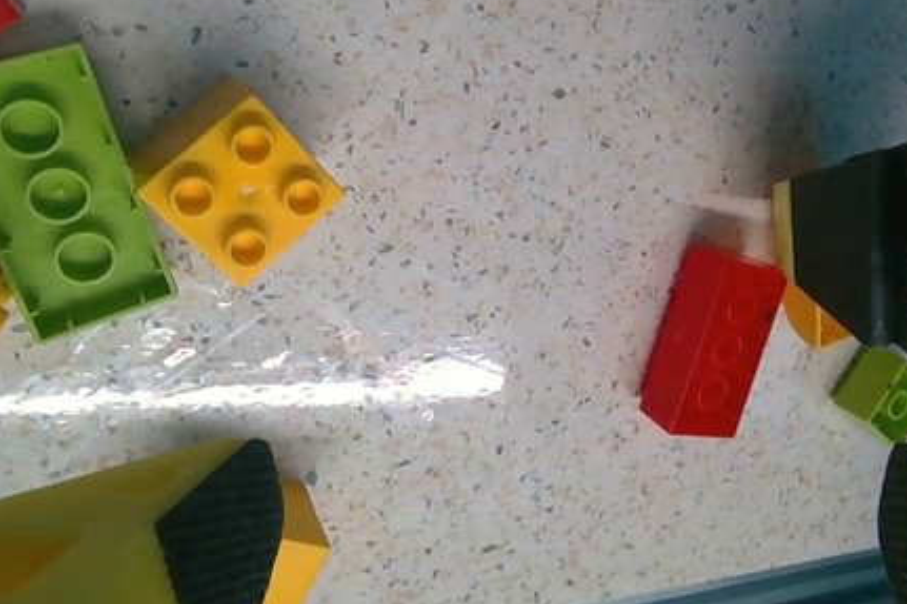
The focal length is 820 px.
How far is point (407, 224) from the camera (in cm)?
23.9
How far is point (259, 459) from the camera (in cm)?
8.9
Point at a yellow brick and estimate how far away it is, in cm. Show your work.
Location: (224, 173)
Opposite edges: (181, 230), (288, 131)
Apparent size = sqrt((288 - 181)^2 + (230 - 131)^2) = 146 px
Real size: about 3.0 cm
Distance from the camera = focal length * real size / apparent size = 820 * 3.0 / 146 = 16.8 cm
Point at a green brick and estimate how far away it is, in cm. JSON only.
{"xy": [24, 123], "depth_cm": 17.9}
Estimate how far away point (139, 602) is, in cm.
6.6
